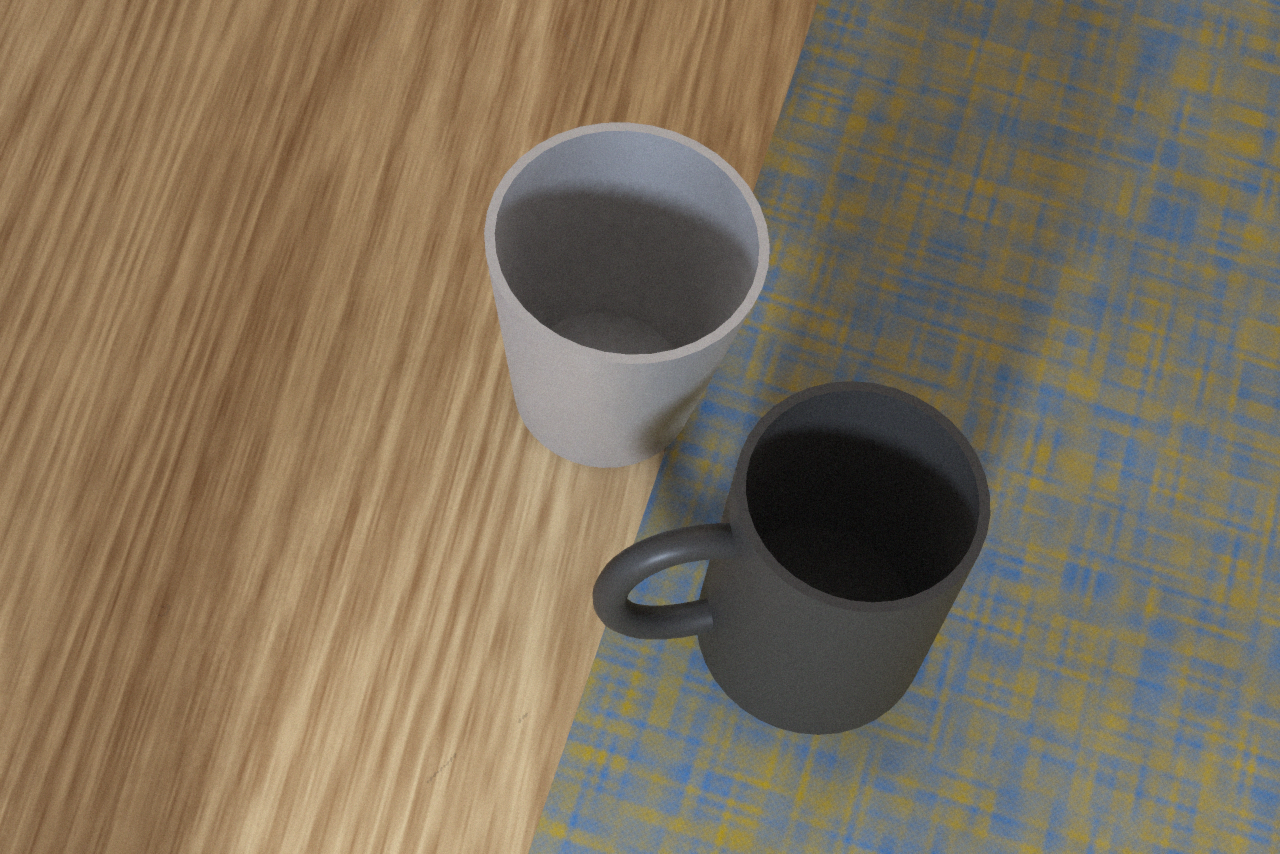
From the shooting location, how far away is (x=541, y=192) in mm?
688

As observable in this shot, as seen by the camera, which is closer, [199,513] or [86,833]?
[86,833]

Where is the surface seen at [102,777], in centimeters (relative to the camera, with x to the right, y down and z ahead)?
(-15.4, 10.1, 66.5)

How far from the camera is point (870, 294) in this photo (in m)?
0.766

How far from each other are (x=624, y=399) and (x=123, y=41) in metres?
0.242

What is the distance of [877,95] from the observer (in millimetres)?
805

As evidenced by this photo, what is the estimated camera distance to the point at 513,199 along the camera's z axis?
675 mm

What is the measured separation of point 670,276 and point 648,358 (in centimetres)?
8.5

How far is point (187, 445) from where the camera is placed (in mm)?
717

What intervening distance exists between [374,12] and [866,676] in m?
0.305

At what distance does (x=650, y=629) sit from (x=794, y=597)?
6.8 cm

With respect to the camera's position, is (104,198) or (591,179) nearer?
(591,179)

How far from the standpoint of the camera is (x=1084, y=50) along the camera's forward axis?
0.824 meters

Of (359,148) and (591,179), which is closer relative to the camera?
(591,179)

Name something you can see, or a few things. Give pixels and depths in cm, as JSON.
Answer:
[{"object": "mug", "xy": [841, 530], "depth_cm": 71.8}]

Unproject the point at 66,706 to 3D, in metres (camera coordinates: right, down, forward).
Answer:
(-0.167, 0.081, 0.674)

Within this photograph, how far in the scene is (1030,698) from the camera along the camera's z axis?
70.2 centimetres

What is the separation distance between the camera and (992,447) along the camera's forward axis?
743 mm
